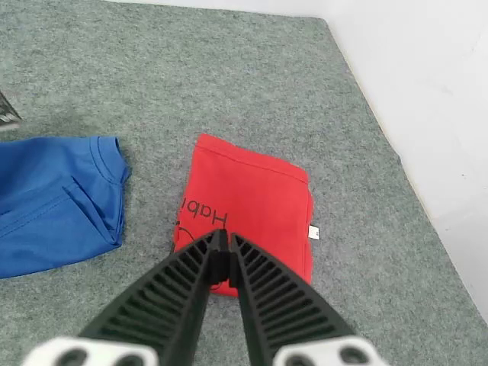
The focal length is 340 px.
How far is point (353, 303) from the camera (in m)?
0.401
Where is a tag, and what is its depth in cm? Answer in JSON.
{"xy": [313, 230], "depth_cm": 40.3}
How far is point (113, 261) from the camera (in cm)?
33.1
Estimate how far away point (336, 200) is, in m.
0.459
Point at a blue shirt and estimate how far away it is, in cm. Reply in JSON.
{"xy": [62, 183], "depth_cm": 32.8}
